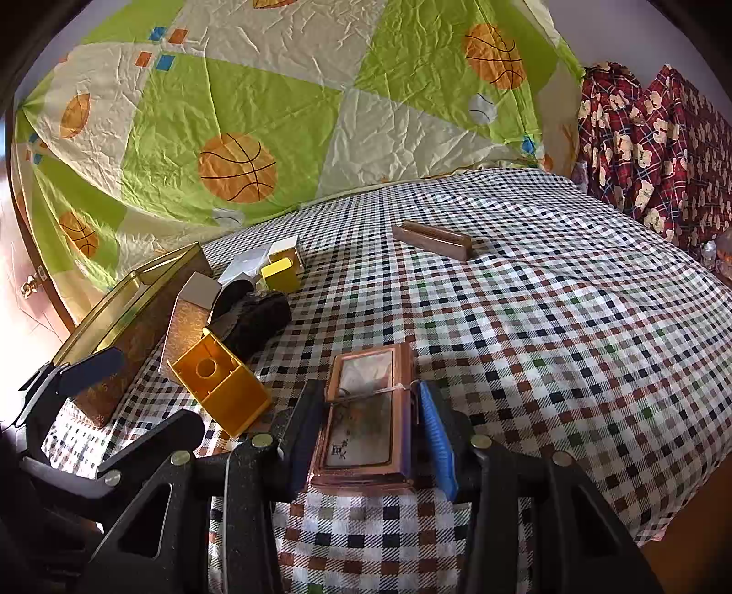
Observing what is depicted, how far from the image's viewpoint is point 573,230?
24.1 cm

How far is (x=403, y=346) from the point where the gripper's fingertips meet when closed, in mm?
29

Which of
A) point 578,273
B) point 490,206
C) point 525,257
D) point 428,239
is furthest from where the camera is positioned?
point 490,206

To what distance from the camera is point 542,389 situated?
11.5cm

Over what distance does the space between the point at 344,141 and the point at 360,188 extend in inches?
3.89

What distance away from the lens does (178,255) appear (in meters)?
0.362

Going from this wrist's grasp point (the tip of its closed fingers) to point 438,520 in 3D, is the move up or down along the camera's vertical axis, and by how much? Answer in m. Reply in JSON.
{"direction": "down", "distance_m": 0.043}

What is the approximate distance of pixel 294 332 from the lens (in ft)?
0.663

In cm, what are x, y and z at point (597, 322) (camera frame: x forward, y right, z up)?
(13.8, 14.8, -0.5)

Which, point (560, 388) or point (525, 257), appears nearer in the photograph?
point (560, 388)

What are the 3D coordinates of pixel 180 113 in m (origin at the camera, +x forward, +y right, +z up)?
(0.340, -0.360, 0.385)

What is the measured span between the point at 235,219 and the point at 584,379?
60.7 cm

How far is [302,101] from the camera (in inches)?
14.99

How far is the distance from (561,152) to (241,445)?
0.729m

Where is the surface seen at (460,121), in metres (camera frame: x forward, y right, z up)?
(0.421, 0.174, 0.366)

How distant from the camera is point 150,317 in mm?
241

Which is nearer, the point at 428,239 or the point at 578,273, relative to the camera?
the point at 578,273

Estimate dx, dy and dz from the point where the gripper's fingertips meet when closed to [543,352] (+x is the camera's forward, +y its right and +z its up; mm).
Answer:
(5, 96, 16)

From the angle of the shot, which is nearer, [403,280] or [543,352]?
[543,352]

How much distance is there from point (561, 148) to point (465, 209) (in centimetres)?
40.3

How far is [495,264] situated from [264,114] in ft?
1.520

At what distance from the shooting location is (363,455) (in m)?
0.098

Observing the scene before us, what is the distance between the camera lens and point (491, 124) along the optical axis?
42.1 centimetres

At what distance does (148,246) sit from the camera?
19.80 inches

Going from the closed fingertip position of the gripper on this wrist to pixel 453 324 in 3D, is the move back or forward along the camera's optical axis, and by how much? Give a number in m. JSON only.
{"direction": "forward", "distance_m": 0.043}

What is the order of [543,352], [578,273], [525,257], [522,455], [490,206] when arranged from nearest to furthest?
[522,455]
[543,352]
[578,273]
[525,257]
[490,206]

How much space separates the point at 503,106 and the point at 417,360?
550 millimetres
